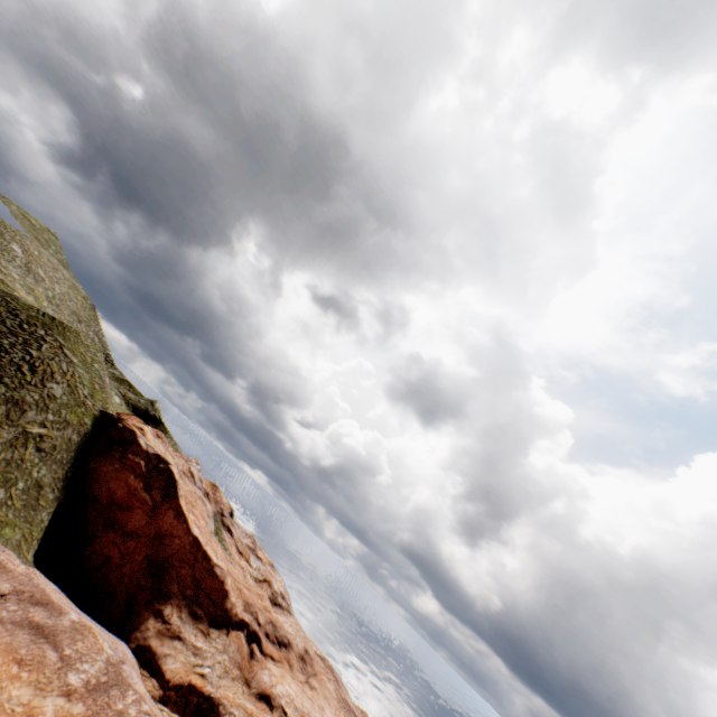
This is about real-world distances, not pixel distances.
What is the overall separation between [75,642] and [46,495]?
14.5 m

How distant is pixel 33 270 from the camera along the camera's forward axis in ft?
181

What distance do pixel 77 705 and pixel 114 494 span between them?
64.2 feet

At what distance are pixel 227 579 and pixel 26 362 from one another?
27381 mm

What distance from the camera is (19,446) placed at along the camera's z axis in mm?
28000

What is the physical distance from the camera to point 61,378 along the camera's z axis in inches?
1321

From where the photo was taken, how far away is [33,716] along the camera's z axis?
49.7 ft

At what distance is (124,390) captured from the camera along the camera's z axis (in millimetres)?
54031

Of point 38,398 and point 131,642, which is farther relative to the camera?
point 38,398

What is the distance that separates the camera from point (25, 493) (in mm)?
26984

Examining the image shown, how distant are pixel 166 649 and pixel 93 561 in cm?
931

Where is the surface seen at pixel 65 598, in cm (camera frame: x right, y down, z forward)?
(-2035, 1669, 2491)

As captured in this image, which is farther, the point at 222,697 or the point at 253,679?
the point at 253,679

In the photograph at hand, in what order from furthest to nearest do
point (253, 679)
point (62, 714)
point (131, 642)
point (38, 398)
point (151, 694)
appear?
point (253, 679) > point (38, 398) > point (131, 642) > point (151, 694) > point (62, 714)

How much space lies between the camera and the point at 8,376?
29.4m

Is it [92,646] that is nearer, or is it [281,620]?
[92,646]

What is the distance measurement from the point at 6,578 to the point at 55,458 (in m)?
13.5

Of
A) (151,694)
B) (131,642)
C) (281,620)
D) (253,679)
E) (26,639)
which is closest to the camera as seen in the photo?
(26,639)

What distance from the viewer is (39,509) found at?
27.6 m

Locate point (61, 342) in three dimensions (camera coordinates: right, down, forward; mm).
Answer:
(-30154, -1647, 36344)

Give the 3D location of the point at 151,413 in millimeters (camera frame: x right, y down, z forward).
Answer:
(-33152, 8895, 57500)

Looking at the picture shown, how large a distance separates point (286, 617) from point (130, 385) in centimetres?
4418

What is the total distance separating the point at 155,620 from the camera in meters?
29.3
